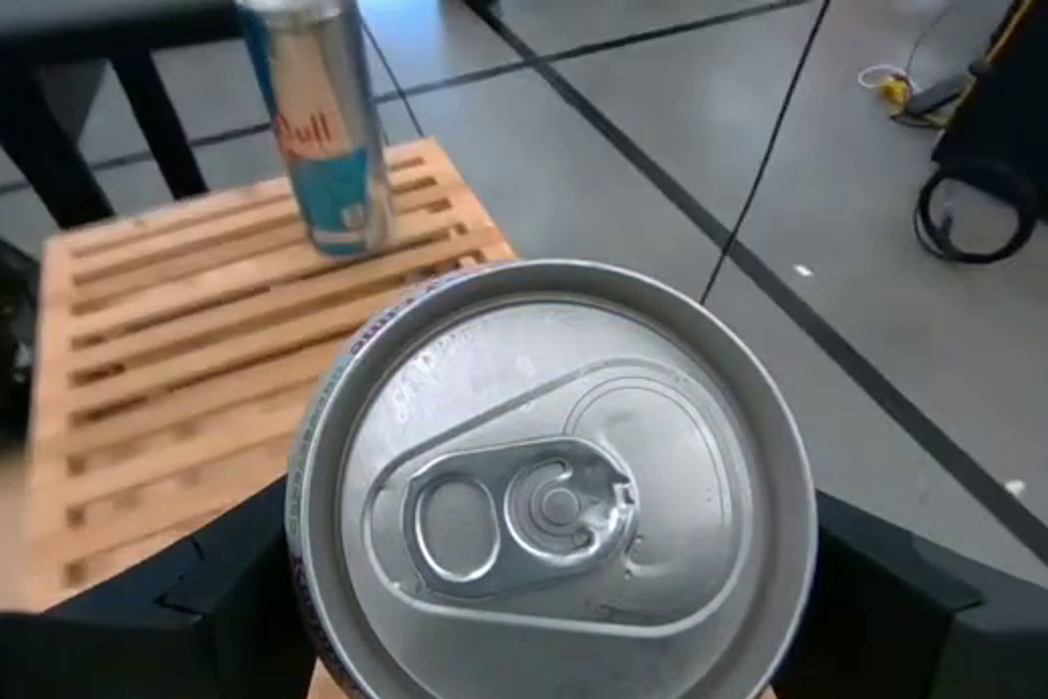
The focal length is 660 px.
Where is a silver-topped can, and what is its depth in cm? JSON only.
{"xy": [553, 494], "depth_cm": 7.4}
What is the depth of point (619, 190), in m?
2.070
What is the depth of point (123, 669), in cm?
4.9
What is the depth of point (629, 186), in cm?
208.3
